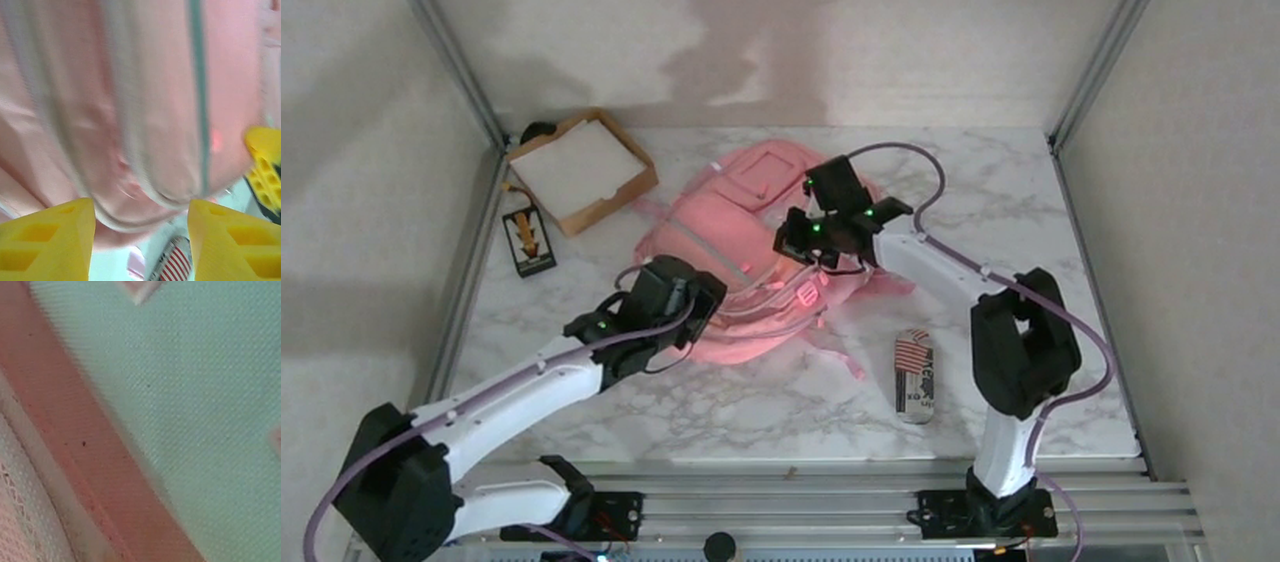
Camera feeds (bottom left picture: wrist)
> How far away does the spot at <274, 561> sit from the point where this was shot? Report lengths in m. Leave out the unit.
0.10
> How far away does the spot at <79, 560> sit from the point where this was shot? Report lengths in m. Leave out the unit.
0.09
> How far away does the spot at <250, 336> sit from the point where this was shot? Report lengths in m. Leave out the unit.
0.11
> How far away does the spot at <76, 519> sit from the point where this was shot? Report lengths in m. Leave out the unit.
0.09
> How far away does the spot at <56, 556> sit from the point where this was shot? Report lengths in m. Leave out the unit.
0.08
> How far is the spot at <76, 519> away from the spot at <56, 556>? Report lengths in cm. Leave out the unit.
1
